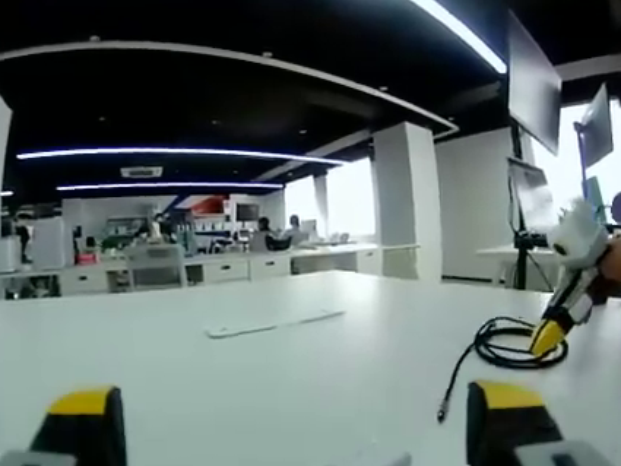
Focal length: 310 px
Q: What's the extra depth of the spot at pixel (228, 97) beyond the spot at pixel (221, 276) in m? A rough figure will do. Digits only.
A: 1.2
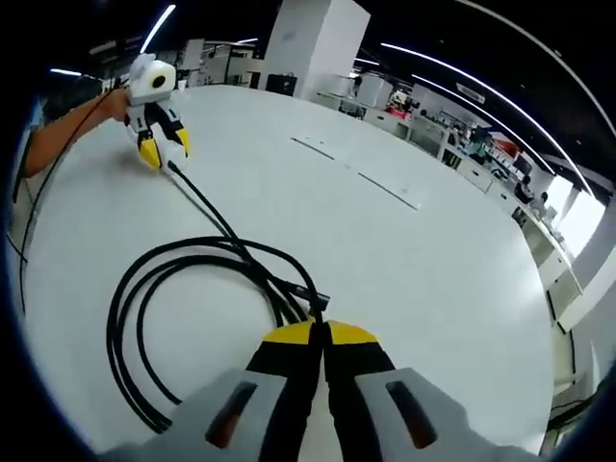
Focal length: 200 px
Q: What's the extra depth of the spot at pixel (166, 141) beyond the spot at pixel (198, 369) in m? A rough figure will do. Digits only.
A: 0.1
